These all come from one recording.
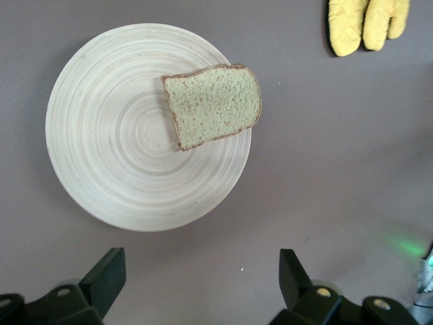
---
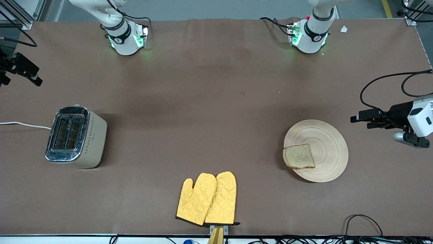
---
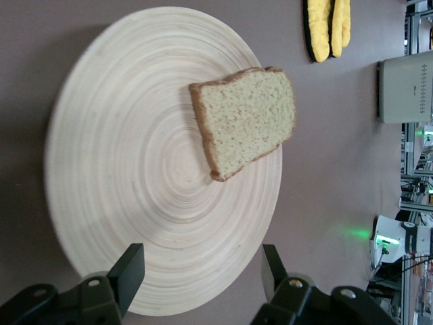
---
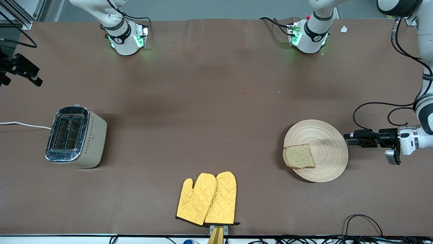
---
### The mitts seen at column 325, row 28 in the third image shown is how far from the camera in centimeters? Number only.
55.7

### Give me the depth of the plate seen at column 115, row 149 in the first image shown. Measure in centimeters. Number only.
38.6

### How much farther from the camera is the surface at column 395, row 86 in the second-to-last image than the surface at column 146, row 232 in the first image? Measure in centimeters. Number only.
53.4

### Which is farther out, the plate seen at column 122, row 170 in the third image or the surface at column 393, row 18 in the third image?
surface at column 393, row 18 in the third image

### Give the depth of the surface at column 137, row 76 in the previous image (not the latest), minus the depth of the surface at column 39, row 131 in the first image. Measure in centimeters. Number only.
-12.3

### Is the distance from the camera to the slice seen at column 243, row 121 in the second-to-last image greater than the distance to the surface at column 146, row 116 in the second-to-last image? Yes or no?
Yes

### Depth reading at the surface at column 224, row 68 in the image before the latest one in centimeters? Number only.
30.4

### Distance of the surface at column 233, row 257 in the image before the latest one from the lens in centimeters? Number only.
33.3

